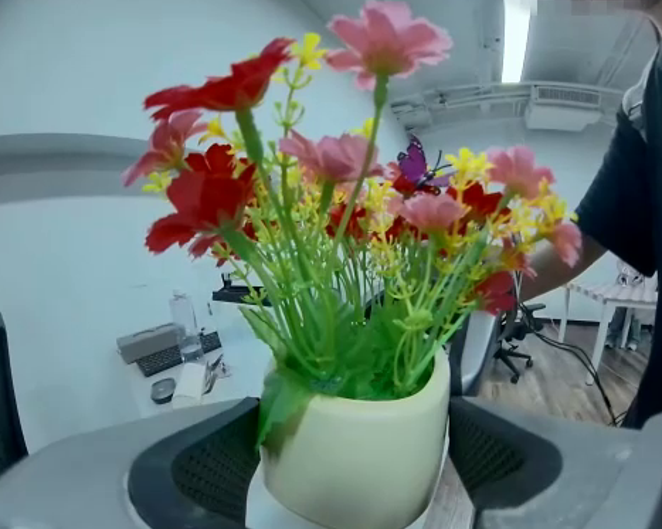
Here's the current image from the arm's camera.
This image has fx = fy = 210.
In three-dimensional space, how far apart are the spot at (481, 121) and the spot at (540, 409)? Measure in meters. 3.60
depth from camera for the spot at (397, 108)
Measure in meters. 2.47
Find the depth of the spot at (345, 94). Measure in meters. 1.59
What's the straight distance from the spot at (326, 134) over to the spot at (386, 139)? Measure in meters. 1.22
